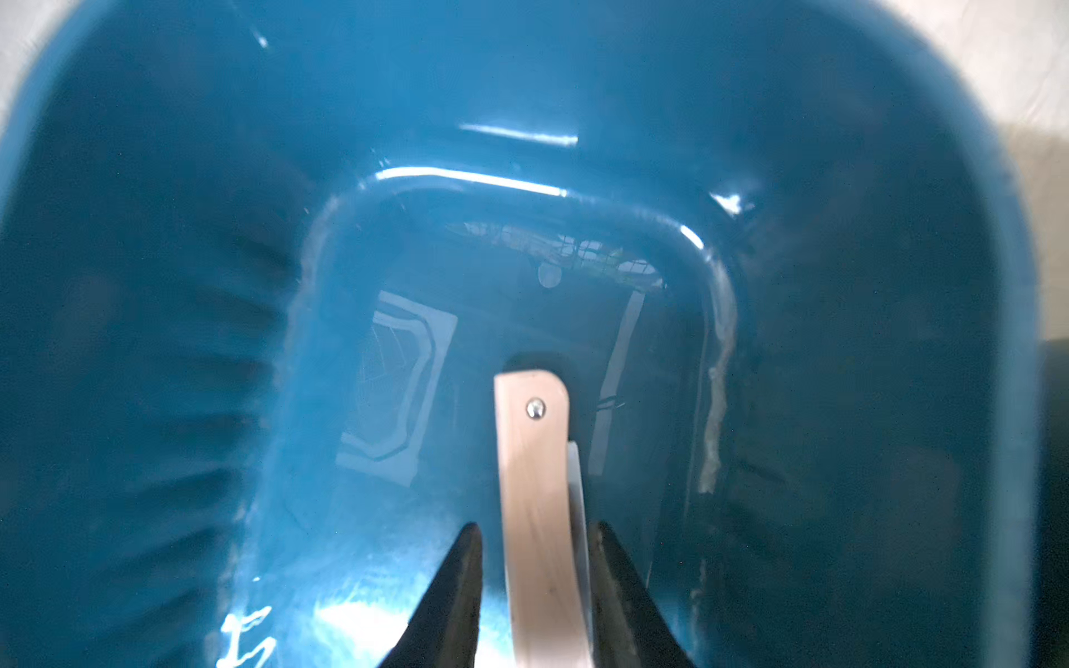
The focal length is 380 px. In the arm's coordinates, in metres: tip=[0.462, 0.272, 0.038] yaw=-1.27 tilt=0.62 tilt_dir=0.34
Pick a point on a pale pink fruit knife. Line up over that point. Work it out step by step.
Pale pink fruit knife: at (534, 490)
Going straight down, the gripper lands at: (533, 547)
Error right in the image ≈ 0.001 m
Error up in the image ≈ 0.016 m
Image right, in the arm's axes = (cos(yaw), sin(yaw)) = (cos(-1.27), sin(-1.27)) = (0.296, -0.955)
Image up, in the arm's axes = (-sin(yaw), cos(yaw)) = (0.955, 0.296)
Move = error right · image right + error up · image up = 0.001 · (0.296, -0.955) + 0.016 · (0.955, 0.296) = (0.016, 0.004) m
Goal = tip + move = (0.462, 0.272) + (0.016, 0.004) = (0.478, 0.276) m
Distance to move = √(0.016² + 0.004²) = 0.016 m
Lined up before the move (within 0.02 m)? 0.016 < 0.02, so yes
